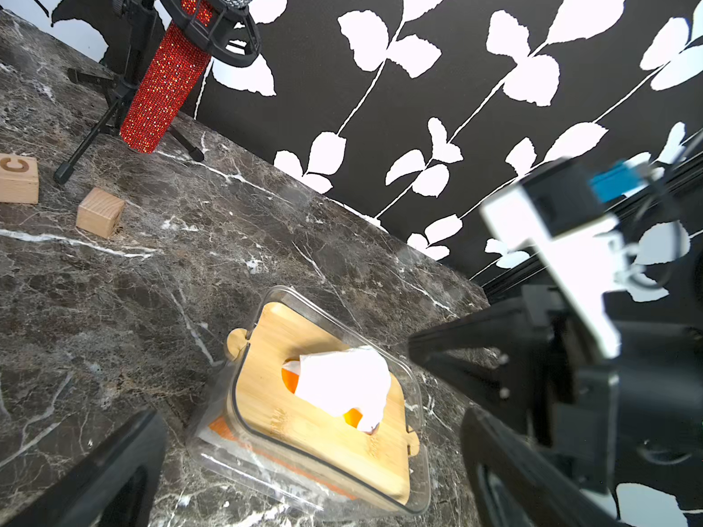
**How far is pixel 370,144 away from pixel 359,85? Use inches. Format: JSON**
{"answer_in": 4}

**depth of pixel 253,78
Use inches. Format: JSON**
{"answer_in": 19}

**How far is pixel 413,82 from me, looking through this camera? Use inches. Format: JSON**
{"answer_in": 21}

**How far does pixel 187,387 sit from pixel 654,17? Use inches. Format: JSON**
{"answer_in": 32}

**Looking at this photo, what's the depth of pixel 264,118? Use inches. Format: JSON**
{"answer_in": 21}

**Along the viewing direction, how far away is pixel 654,17? Use inches. Format: JSON**
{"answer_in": 21}

